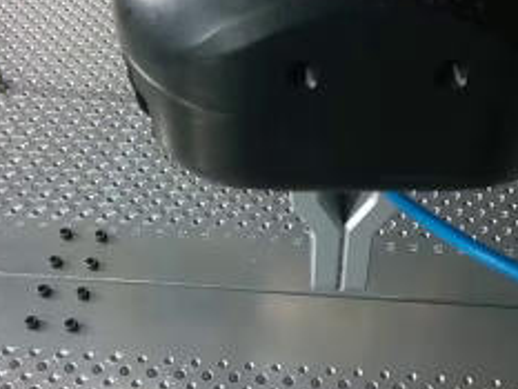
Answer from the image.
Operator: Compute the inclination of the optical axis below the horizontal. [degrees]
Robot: 46
